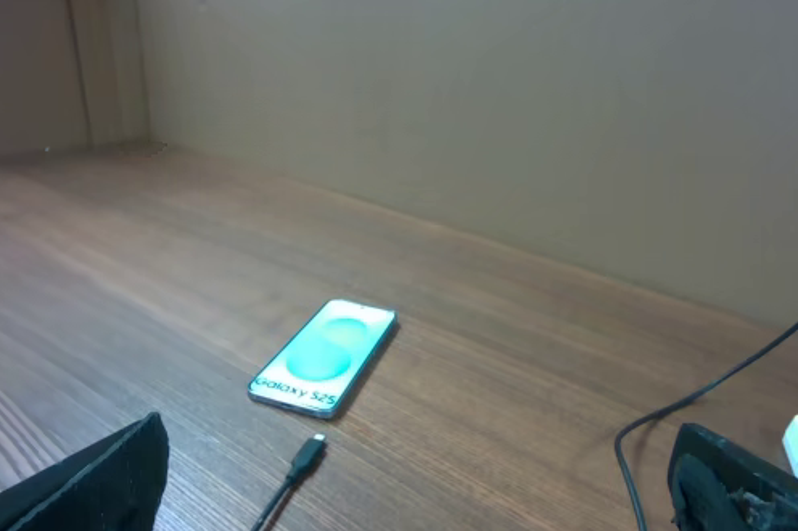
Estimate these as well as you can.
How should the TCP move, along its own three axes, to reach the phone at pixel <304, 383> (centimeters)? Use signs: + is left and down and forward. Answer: [8.5, 17.1, 23.4]
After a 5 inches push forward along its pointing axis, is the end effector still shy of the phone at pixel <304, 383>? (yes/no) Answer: yes
